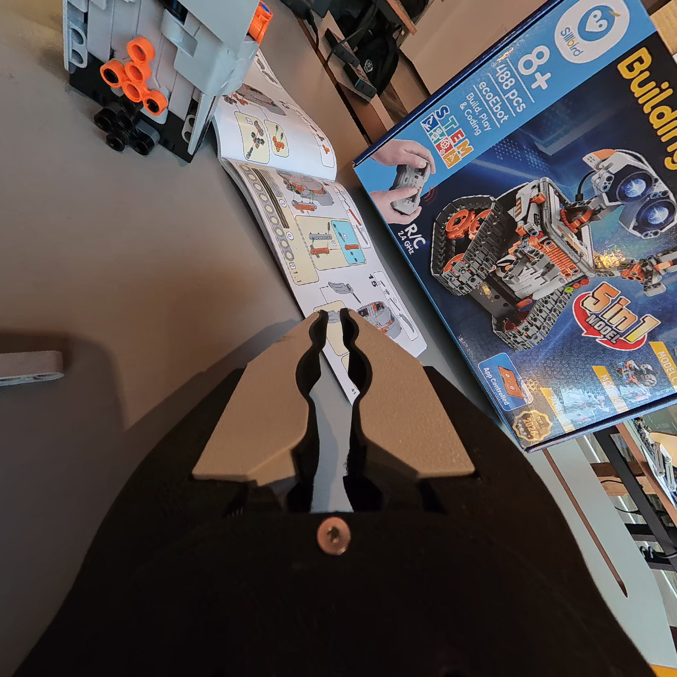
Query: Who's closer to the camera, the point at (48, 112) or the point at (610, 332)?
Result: point at (48, 112)
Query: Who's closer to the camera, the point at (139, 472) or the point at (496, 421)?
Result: point at (139, 472)
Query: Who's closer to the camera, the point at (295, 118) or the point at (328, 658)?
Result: point at (328, 658)
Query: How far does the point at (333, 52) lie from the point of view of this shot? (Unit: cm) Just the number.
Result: 41.8
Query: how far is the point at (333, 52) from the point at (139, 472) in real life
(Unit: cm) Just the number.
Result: 57.4
